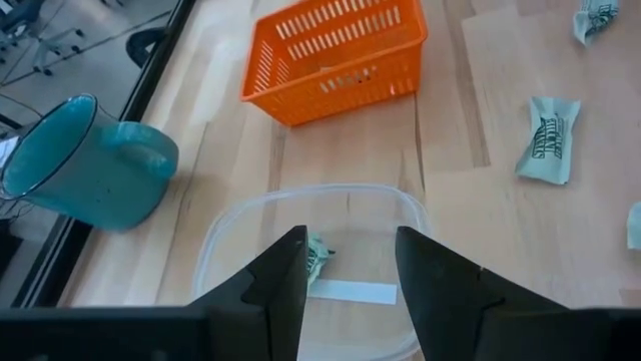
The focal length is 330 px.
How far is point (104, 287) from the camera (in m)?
0.306
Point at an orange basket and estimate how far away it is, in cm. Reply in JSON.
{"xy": [348, 71], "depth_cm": 24.0}
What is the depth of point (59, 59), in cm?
305.3
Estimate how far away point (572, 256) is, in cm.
17.2
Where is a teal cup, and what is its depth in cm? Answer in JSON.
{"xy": [92, 163], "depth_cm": 27.1}
